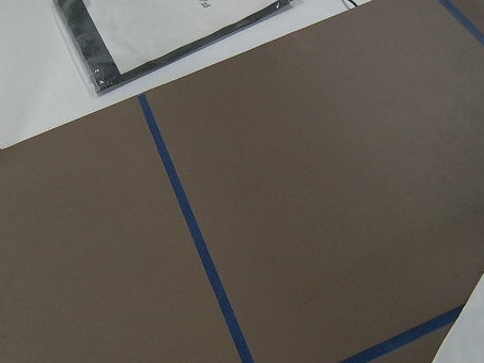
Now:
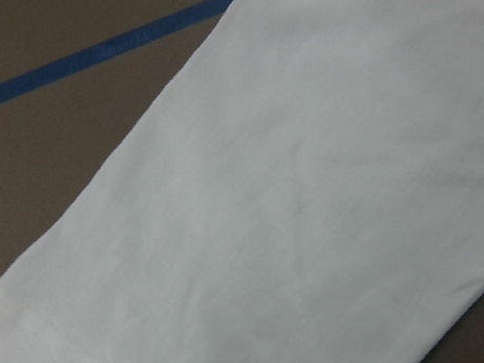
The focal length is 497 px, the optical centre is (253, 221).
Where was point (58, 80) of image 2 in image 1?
[371, 361]
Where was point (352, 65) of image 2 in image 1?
out of view
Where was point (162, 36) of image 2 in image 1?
[420, 337]
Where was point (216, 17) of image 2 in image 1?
[446, 326]
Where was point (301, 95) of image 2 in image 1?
out of view
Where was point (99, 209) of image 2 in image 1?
out of view
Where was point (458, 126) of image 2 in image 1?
out of view
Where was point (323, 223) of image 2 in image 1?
out of view
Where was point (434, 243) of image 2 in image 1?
out of view
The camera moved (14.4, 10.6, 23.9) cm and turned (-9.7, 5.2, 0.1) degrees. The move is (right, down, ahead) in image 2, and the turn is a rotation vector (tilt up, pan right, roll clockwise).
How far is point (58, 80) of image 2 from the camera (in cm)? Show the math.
Match in image 1: (371, 361)
Lens distortion: small
With the camera's turn undone = (371, 361) rotated by (9.7, -5.2, -0.1) degrees = (321, 272)
Parallax in x = 321 - 58 = 263 px
Pixels from centre = 321 - 253 = 68 px
Depth = (focal length × move right - pixels from centre × move ahead) / parallax = (497 × 14.4 - 68 × 23.9) / 263 = (7156.8 - 1625.2) / 263 = 5531.6 / 263 = 21.0 cm
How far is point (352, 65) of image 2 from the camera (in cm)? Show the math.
Match in image 1: out of view, so can't triangulate
Estimated depth ≈ 20.5 cm
